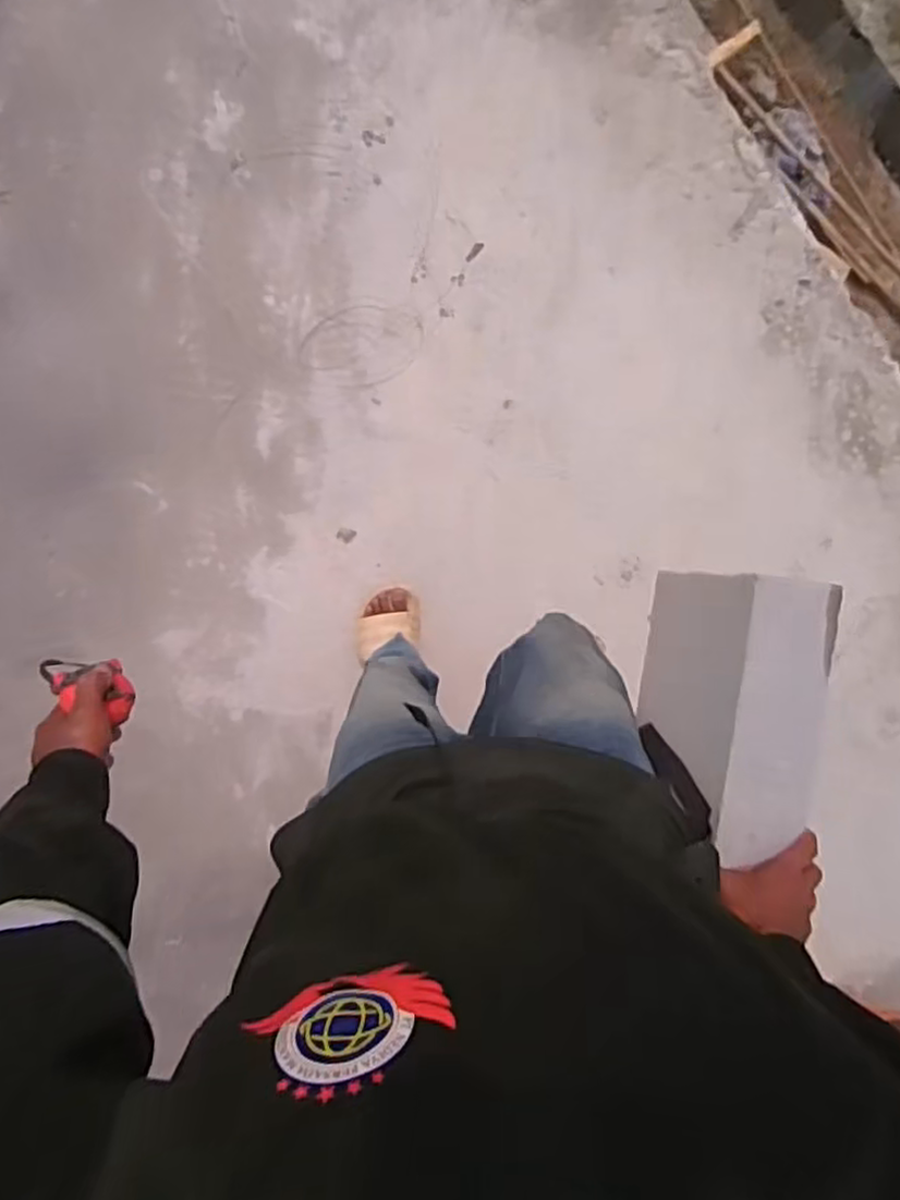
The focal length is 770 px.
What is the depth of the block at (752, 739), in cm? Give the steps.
Edge pixels: (763, 575), (722, 865)
Physical size ≈ 31.4 cm
Size in the image = √((763 - 722)² + (865 - 575)²) = 293 px
Depth = focal length × physical size / size in the image = 770 × 31.4 / 293 = 82.5 cm
